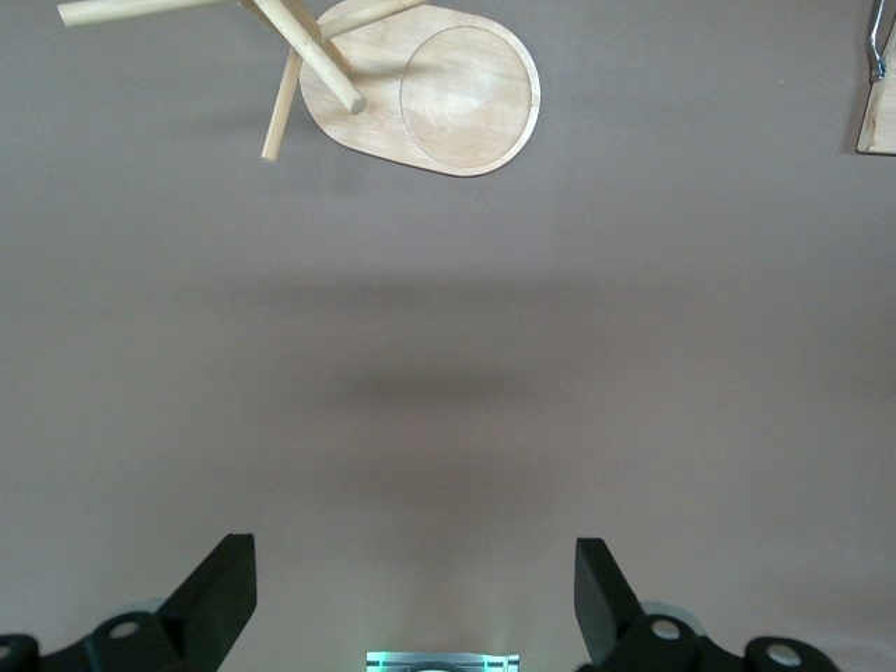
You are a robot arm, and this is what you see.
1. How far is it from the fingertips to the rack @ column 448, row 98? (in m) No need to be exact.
Approximately 0.43m.
